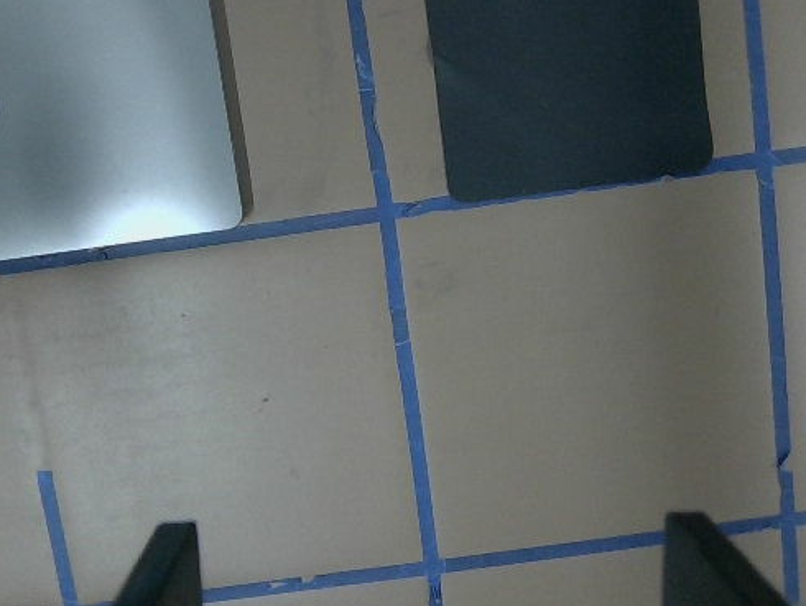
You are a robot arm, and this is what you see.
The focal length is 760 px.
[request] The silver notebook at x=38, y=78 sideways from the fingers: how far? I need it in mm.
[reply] Left by 215 mm.
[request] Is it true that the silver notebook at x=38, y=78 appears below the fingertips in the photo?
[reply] No.
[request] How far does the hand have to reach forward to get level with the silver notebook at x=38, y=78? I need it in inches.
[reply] 12.5 in.
